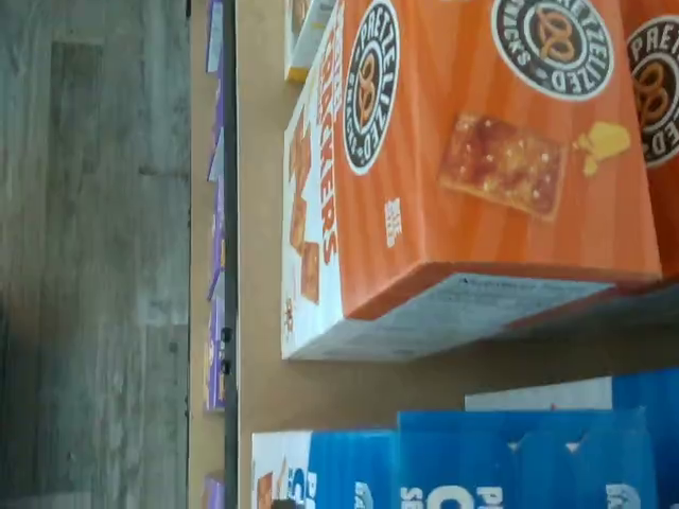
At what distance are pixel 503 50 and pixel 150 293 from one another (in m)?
0.950

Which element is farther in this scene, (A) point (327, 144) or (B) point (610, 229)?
(A) point (327, 144)

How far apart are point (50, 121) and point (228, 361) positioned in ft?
2.825

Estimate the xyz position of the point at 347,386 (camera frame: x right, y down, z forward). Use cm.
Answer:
(-0.1, 6.8, 35.9)

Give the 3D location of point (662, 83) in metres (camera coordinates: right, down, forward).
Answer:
(0.116, -0.068, 0.239)

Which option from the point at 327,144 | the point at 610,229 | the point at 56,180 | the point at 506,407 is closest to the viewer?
the point at 610,229

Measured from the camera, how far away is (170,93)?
1.149m

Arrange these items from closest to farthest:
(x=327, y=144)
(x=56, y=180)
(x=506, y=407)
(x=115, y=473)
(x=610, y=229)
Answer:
(x=610, y=229), (x=327, y=144), (x=506, y=407), (x=115, y=473), (x=56, y=180)

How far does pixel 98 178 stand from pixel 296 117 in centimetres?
82.6

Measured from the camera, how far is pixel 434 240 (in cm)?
16.1

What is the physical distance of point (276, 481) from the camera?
272 millimetres

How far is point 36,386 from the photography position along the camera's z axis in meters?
0.969

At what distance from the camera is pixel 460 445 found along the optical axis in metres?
0.172

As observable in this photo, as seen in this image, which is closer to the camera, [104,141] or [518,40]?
[518,40]

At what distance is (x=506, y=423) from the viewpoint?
178mm

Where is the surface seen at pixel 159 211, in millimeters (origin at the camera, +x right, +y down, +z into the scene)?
(-320, -92, 1088)

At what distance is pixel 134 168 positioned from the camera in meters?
1.096

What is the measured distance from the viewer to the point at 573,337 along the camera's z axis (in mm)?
381

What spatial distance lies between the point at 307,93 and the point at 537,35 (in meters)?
0.158

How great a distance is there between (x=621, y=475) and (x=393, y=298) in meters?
0.082

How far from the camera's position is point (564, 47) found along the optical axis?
0.607 feet

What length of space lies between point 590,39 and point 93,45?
1.128 metres

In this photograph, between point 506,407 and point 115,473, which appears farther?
point 115,473
